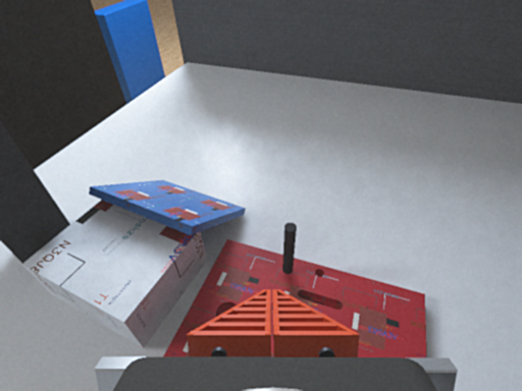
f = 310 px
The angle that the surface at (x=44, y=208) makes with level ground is 90°.
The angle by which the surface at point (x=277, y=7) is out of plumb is 0°.
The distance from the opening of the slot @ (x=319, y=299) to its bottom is 0.9 cm.
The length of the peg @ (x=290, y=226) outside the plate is 6.6 cm.
